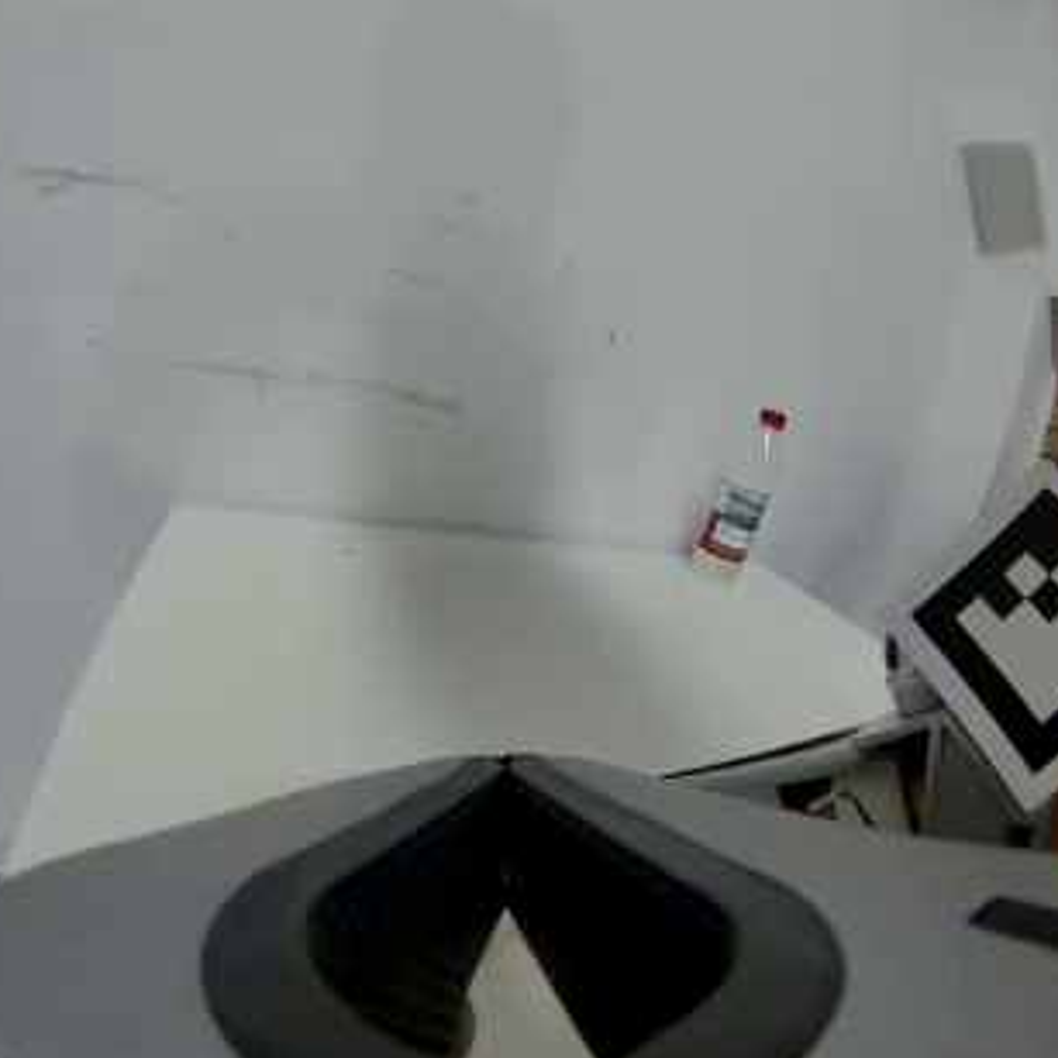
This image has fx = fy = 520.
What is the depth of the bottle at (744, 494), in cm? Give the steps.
True size ≈ 22.6 cm
Endpoints: (710, 576), (780, 411)
Apparent size = √((780 − 710)² + (576 − 411)²) = 179 px
Distance from the camera = focal length × true size / apparent size = 520 × 22.6 / 179 = 65.7 cm
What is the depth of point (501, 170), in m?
0.49
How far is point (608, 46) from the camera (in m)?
0.48
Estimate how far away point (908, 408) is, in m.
0.86
